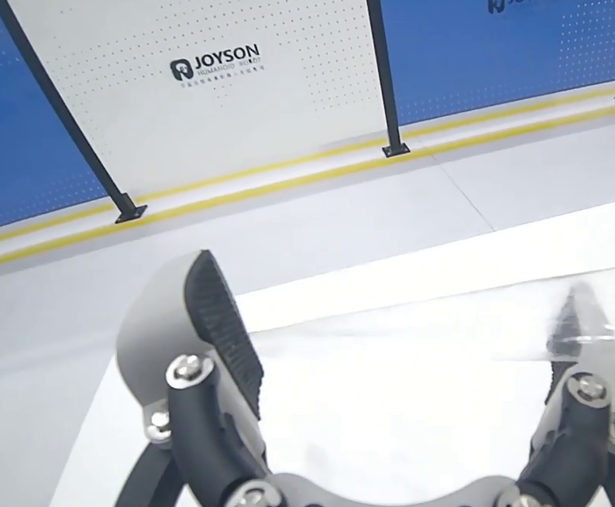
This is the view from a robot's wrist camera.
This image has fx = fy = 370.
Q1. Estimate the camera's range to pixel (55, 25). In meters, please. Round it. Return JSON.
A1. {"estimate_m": 1.7}

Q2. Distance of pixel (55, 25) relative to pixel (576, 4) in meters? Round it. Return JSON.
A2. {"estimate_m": 2.4}

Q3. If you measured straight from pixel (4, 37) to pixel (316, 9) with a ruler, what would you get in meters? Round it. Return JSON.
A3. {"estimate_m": 1.3}

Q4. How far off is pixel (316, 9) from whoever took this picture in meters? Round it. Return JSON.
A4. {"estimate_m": 1.7}

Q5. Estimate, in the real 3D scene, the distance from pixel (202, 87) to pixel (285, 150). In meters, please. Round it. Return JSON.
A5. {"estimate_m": 0.5}

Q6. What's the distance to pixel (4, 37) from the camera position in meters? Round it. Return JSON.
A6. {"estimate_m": 1.7}

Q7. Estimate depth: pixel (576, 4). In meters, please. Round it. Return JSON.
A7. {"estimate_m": 1.6}

